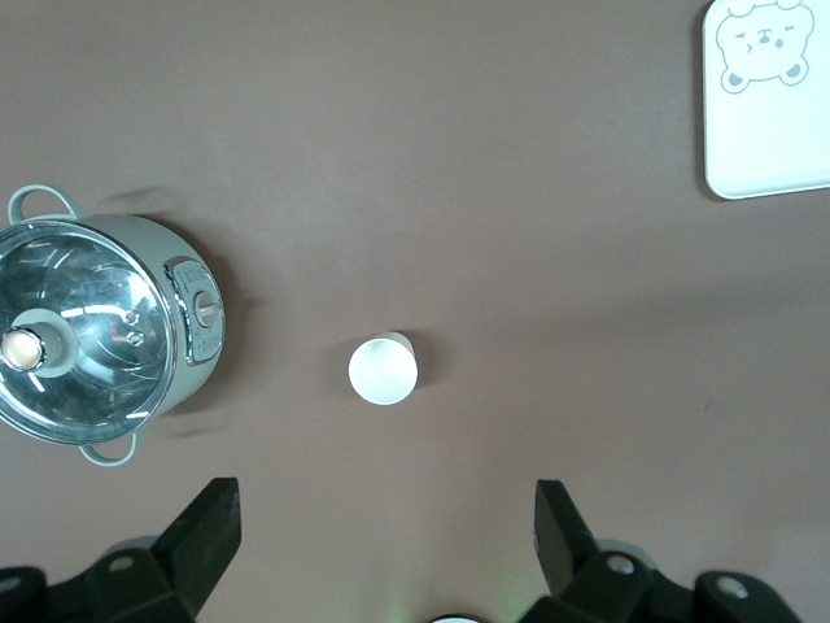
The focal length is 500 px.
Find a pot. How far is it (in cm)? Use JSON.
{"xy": [113, 312], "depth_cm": 56.7}
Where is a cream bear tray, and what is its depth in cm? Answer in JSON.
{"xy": [765, 48], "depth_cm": 55.4}
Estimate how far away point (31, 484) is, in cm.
70.5
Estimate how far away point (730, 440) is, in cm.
64.1
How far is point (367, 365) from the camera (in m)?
0.56
